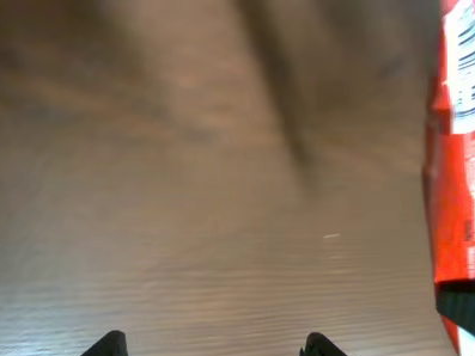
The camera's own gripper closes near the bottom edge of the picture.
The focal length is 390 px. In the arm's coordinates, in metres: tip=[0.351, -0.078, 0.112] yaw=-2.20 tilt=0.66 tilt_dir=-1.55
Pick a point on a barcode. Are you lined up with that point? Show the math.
Barcode: at (473, 89)
Spot straight below the gripper: (82, 264)
Offset right in the image: about 0.091 m
Offset up in the image: about 0.074 m
Image right, in the arm's axes = (cos(yaw), sin(yaw)) = (cos(-2.20), sin(-2.20)) = (-0.589, -0.808)
Image up, in the arm's axes = (-sin(yaw), cos(yaw)) = (0.808, -0.589)
Move = offset right * image right + offset up * image up = 0.091 * (-0.589, -0.808) + 0.074 * (0.808, -0.589) = (0.006, -0.117) m
New position = tip + move = (0.351, -0.078) + (0.006, -0.117) = (0.357, -0.195) m
Distance to move = sqrt(0.006^2 + (-0.117)^2) = 0.117 m
Lined up (within 0.02 m)? 0.117 >= 0.02, so no
